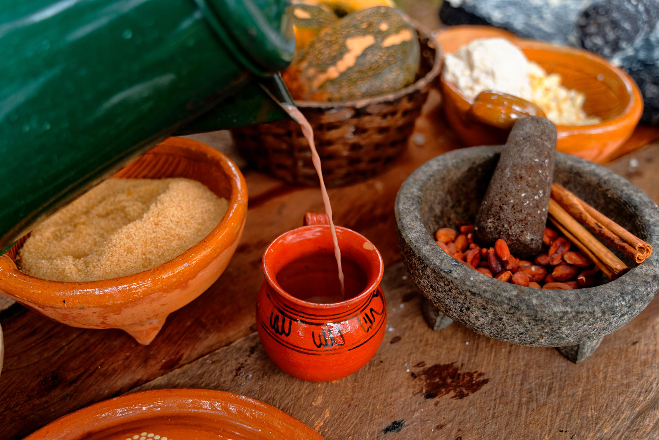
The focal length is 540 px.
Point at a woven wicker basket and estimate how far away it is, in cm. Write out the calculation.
Position in the image: (343, 131)
Endpoints: (258, 169), (435, 82)
Span in the image = sqrt((435 - 258)^2 + (169 - 82)^2) = 197 px
Actual span: about 20.0 cm
Distance from the camera = focal length * actual span / span in the image = 540 * 20.0 / 197 = 54.8 cm
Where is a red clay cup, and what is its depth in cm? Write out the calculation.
Position in the image: (319, 304)
Endpoints: (319, 214), (321, 381)
Span in the image = sqrt((321 - 319)^2 + (381 - 214)^2) = 167 px
Actual span: about 12.3 cm
Distance from the camera = focal length * actual span / span in the image = 540 * 12.3 / 167 = 39.8 cm
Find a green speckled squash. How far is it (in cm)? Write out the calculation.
Position in the image: (356, 58)
Endpoints: (286, 84), (416, 36)
Span in the image = sqrt((416 - 286)^2 + (84 - 36)^2) = 139 px
Actual span: about 13.7 cm
Distance from the camera = focal length * actual span / span in the image = 540 * 13.7 / 139 = 53.2 cm
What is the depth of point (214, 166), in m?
0.473
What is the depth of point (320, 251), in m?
0.438
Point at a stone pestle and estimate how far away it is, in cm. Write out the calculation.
Position in the image: (520, 189)
Endpoints: (511, 251), (537, 117)
Span in the image = sqrt((537 - 511)^2 + (251 - 117)^2) = 136 px
Actual span: about 11.5 cm
Distance from the camera = focal length * actual span / span in the image = 540 * 11.5 / 136 = 45.7 cm
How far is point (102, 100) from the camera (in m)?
0.282
